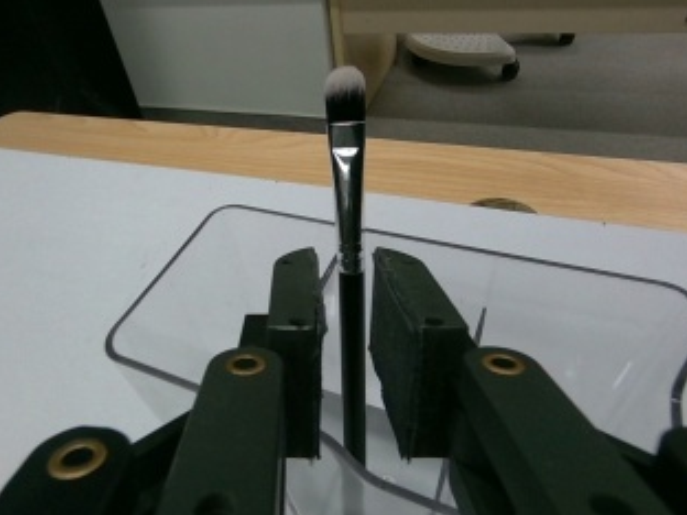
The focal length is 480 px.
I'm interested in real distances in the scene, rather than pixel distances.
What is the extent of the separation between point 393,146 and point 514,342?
10.49 inches

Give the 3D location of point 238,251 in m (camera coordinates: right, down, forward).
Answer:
(-0.034, -0.002, 0.153)

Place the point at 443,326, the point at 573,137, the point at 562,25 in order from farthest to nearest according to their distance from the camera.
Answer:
the point at 573,137 > the point at 562,25 > the point at 443,326

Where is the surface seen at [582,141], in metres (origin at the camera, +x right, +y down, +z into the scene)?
(0.668, -0.325, 1.402)

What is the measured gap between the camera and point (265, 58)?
140.8 centimetres

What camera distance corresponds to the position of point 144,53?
4.951ft

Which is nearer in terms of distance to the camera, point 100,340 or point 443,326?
point 443,326

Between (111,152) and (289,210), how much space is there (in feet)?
0.746

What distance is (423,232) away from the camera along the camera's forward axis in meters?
0.282

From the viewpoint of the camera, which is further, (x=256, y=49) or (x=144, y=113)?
(x=144, y=113)

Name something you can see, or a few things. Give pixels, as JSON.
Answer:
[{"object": "long black makeup brush", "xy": [344, 137]}, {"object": "clear holder", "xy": [168, 282]}]

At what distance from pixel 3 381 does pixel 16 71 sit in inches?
51.12

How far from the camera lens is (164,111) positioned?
1657 millimetres

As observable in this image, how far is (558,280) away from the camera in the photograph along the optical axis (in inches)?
4.95

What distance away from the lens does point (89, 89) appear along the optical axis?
4.412 feet

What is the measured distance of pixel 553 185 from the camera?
0.333 m

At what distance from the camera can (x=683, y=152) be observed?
132.3cm

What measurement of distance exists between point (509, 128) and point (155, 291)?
151.9 centimetres
